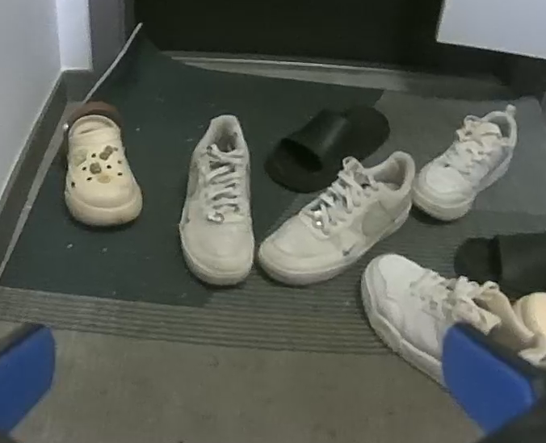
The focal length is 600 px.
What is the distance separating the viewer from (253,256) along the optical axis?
83.9 cm

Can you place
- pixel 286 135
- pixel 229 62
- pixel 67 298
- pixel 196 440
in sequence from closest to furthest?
pixel 196 440, pixel 67 298, pixel 286 135, pixel 229 62

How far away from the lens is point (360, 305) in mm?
794

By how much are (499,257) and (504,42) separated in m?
0.48

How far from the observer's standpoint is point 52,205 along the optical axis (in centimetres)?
87.0

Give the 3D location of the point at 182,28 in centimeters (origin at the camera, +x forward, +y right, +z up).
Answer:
(123.8, -19.3, 41.4)

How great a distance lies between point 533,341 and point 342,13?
32.47 inches

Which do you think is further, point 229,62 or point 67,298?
point 229,62

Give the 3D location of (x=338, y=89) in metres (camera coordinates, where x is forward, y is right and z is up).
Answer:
(1.213, 0.136, 0.269)

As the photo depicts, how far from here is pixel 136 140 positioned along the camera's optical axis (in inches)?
39.84

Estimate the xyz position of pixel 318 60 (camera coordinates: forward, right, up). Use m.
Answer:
(1.299, 0.102, 0.357)

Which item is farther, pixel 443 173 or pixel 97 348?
pixel 443 173

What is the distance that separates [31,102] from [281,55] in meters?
0.59

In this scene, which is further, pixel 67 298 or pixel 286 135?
pixel 286 135

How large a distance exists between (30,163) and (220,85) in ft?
1.42

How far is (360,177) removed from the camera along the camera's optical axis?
829 millimetres

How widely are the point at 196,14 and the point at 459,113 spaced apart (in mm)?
592

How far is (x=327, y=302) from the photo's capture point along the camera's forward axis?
790 mm

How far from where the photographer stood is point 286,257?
2.599 feet

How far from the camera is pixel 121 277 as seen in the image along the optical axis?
0.79m

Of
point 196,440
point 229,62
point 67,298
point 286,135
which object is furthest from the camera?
point 229,62

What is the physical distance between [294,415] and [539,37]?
2.817ft

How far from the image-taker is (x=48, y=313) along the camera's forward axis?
72.5cm
